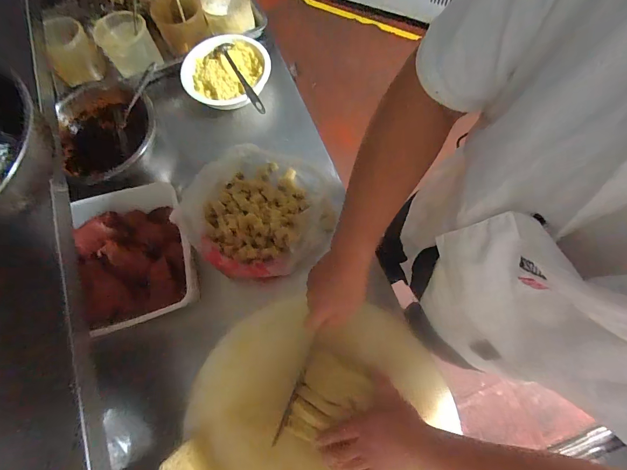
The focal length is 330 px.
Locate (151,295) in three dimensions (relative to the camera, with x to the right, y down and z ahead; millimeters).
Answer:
(-340, 127, 688)

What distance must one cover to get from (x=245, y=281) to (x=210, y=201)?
0.196 metres

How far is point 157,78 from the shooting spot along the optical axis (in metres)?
0.888

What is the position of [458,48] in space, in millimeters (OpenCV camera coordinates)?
(137, -176, 311)

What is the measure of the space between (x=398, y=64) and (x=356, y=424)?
213.5 centimetres

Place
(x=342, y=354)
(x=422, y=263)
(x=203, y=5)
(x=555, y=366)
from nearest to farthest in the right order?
(x=555, y=366)
(x=422, y=263)
(x=342, y=354)
(x=203, y=5)

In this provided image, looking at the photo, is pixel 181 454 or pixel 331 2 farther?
pixel 331 2

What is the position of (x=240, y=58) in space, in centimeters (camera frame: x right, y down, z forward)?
(-19.4, -46.8, 87.3)

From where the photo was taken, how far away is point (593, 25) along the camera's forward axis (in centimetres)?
20.3

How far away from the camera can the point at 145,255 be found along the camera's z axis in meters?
0.700

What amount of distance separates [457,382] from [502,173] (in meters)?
1.369

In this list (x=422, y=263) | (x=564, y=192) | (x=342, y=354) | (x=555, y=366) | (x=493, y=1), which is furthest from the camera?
(x=342, y=354)

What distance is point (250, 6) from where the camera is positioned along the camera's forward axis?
89.9cm

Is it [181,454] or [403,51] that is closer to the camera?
[181,454]

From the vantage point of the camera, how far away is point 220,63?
0.840m

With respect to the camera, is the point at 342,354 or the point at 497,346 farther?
the point at 342,354

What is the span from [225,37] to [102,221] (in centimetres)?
55.6

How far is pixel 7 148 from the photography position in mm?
548

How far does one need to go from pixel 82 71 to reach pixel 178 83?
0.268 m

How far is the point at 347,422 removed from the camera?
21.02 inches

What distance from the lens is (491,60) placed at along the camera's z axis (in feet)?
0.961

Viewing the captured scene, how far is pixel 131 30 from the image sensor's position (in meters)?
0.808

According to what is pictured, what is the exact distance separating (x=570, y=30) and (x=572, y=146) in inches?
2.99
